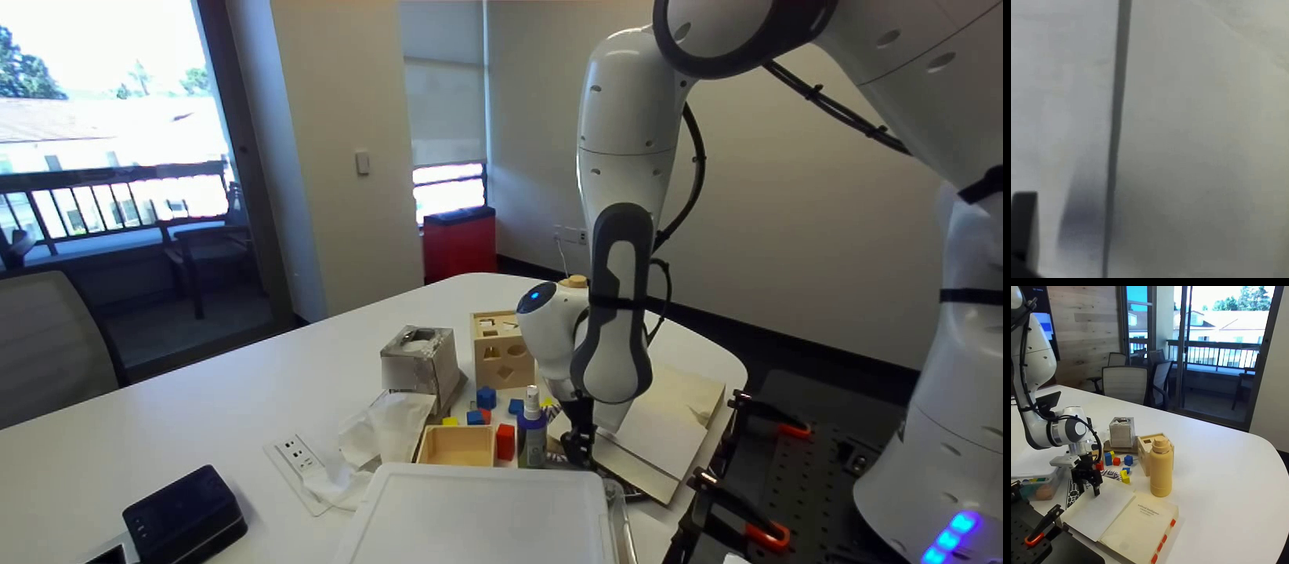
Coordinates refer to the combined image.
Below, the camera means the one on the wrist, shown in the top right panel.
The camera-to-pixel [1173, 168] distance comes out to 16.9 centimeters.
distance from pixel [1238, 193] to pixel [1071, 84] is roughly 6.2 centimeters
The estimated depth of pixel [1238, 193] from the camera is 17.0 centimeters.
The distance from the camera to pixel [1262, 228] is 17.0 centimeters.
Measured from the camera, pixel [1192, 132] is 16.9 centimeters away.
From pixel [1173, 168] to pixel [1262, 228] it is 3.3 centimeters.
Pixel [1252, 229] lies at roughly 17.0 centimeters from the camera.
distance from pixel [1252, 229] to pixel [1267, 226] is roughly 0.5 centimeters
